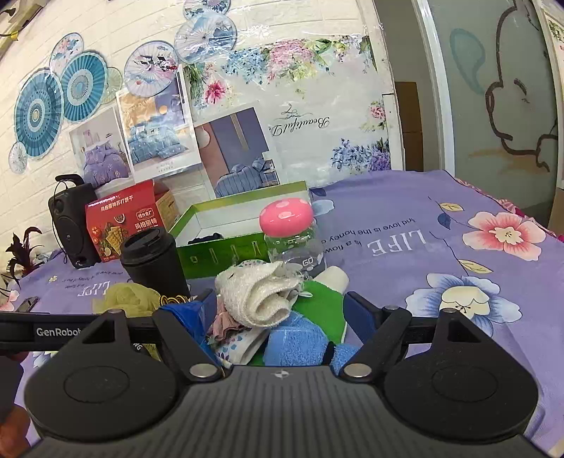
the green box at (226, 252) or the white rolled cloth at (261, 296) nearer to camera the white rolled cloth
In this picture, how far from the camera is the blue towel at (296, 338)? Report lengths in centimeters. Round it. 21 cm
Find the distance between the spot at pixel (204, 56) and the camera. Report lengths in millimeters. 538 mm
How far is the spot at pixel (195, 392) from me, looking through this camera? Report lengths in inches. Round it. 2 in
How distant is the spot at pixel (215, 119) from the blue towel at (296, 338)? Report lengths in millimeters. 542 mm
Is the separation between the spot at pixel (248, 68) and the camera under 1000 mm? yes
